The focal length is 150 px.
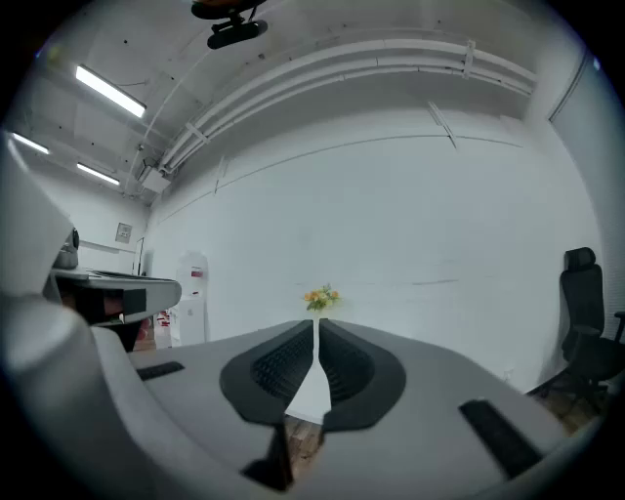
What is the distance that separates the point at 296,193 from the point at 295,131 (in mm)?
807

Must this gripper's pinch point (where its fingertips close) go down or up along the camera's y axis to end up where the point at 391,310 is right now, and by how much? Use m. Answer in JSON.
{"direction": "down", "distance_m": 0.277}

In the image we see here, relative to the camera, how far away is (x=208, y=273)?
1.332 metres

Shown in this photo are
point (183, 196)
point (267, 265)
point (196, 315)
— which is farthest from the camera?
point (183, 196)

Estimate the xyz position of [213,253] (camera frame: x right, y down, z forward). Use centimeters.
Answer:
(-106.2, 3.7, 134.9)

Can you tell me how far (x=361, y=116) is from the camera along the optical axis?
1033 millimetres

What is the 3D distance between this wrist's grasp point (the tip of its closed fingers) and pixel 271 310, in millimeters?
1004

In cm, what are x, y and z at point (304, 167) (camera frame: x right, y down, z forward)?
(-9.9, -67.4, 111.7)

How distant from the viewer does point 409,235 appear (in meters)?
0.759

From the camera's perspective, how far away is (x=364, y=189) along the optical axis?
0.903 meters

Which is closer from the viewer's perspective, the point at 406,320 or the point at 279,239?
the point at 406,320

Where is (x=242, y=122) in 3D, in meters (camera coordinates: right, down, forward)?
(-1.153, -1.996, 1.750)

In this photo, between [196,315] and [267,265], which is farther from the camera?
[196,315]

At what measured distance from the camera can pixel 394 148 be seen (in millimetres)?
877

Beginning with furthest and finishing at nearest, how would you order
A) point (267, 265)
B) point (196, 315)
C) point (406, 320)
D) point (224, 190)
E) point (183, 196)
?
point (183, 196) → point (224, 190) → point (196, 315) → point (267, 265) → point (406, 320)

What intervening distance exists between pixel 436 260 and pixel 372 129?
1099 millimetres

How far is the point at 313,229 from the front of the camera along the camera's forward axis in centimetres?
98.1

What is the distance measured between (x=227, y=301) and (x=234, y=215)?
2.664ft

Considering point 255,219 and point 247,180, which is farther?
point 247,180

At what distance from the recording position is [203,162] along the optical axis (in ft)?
6.447

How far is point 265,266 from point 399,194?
1.045m

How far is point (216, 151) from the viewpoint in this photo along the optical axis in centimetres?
185.8

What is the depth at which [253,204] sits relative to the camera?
124.7 cm

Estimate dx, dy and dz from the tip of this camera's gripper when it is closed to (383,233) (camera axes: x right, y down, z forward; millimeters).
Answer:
(397, -146, 709)

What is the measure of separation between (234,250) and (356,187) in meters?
1.125

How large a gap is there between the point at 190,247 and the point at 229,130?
6.609 feet

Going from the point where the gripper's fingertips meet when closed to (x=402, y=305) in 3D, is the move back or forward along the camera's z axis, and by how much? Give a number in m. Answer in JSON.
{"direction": "forward", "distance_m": 0.603}
